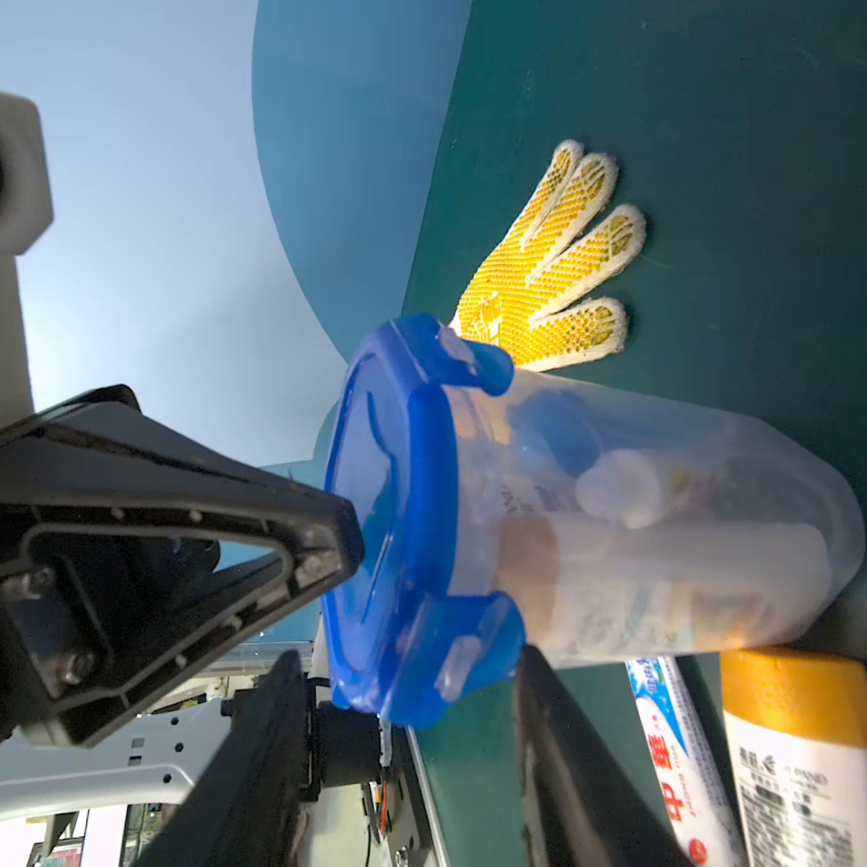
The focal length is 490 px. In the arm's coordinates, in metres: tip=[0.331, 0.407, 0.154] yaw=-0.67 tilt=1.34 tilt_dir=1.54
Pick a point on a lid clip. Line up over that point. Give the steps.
Lid clip: at (460, 660)
Spot straight below the gripper: (432, 683)
Error right in the picture: about 0.005 m
Error up in the picture: about 0.004 m
Picture right, in the arm's axes = (cos(yaw), sin(yaw)) = (cos(-0.67), sin(-0.67)) = (0.784, -0.621)
Picture up, in the arm's axes = (-sin(yaw), cos(yaw)) = (0.621, 0.784)
Move = error right * picture right + error up * picture up = 0.005 * (0.784, -0.621) + 0.004 * (0.621, 0.784) = (0.006, 0.000) m
Target = tip + move = (0.331, 0.407) + (0.006, 0.000) = (0.337, 0.407) m
Distance to move = sqrt(0.006^2 + 0.000^2) = 0.006 m
Lined up to begin with (within 0.02 m)? 0.006 < 0.02, so yes
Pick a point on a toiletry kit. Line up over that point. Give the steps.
Toiletry kit: at (619, 488)
Spot straight below the gripper: (432, 683)
Error right in the picture: about 0.012 m
Error up in the picture: about 0.039 m
Picture right, in the arm's axes = (cos(yaw), sin(yaw)) = (cos(-0.67), sin(-0.67)) = (0.784, -0.621)
Picture up, in the arm's axes = (-sin(yaw), cos(yaw)) = (0.621, 0.784)
Move = error right * picture right + error up * picture up = 0.012 * (0.784, -0.621) + 0.039 * (0.621, 0.784) = (0.034, 0.023) m
Target = tip + move = (0.331, 0.407) + (0.034, 0.023) = (0.365, 0.430) m
Distance to move = sqrt(0.034^2 + 0.023^2) = 0.041 m
Lined up to begin with (within 0.02 m)? 0.041 >= 0.02, so no
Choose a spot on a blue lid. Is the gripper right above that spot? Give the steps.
Blue lid: at (379, 464)
Spot straight below the gripper: (432, 683)
Error right in the picture: about -0.002 m
Error up in the picture: about 0.042 m
Picture right, in the arm's axes = (cos(yaw), sin(yaw)) = (cos(-0.67), sin(-0.67)) = (0.784, -0.621)
Picture up, in the arm's axes = (-sin(yaw), cos(yaw)) = (0.621, 0.784)
Move = error right * picture right + error up * picture up = -0.002 * (0.784, -0.621) + 0.042 * (0.621, 0.784) = (0.025, 0.034) m
Target = tip + move = (0.331, 0.407) + (0.025, 0.034) = (0.356, 0.441) m
Distance to move = sqrt(0.025^2 + 0.034^2) = 0.042 m
Lined up (within 0.02 m)? 0.042 >= 0.02, so no
